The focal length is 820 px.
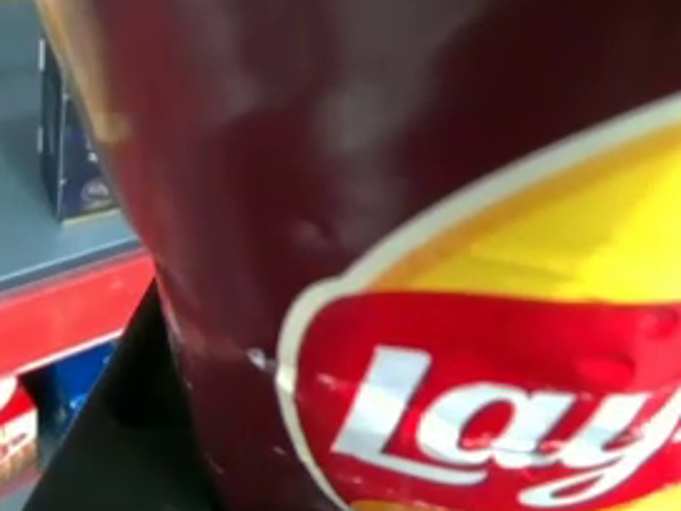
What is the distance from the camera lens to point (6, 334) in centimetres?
37.8

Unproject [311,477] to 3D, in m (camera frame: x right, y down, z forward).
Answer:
(-0.002, 0.017, 0.066)

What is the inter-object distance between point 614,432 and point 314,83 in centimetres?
3.3

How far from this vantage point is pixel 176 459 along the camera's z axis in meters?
0.082

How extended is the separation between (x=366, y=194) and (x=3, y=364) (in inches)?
14.89

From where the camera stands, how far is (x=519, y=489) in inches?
2.46

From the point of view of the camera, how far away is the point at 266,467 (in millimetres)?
68

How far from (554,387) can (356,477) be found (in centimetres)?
1.8

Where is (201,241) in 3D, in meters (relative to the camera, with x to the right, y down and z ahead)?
(-0.009, -0.001, 0.053)

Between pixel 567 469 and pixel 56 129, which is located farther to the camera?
pixel 56 129

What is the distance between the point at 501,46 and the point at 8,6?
1.622 feet

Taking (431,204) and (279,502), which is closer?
(431,204)

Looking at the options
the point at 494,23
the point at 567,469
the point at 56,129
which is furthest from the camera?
the point at 56,129

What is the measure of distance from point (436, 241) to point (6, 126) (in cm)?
41.8

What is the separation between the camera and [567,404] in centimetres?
5.5

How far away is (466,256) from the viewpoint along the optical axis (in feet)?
0.155

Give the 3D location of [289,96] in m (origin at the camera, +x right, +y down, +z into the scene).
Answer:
(-0.003, -0.008, 0.042)

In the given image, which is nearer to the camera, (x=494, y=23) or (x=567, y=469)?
(x=494, y=23)

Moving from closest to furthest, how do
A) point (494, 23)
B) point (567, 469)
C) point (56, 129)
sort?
point (494, 23) < point (567, 469) < point (56, 129)

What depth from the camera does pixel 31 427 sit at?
0.634 m

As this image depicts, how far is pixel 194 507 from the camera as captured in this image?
0.079m

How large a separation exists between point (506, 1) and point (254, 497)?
0.166ft

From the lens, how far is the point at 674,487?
6.5 cm
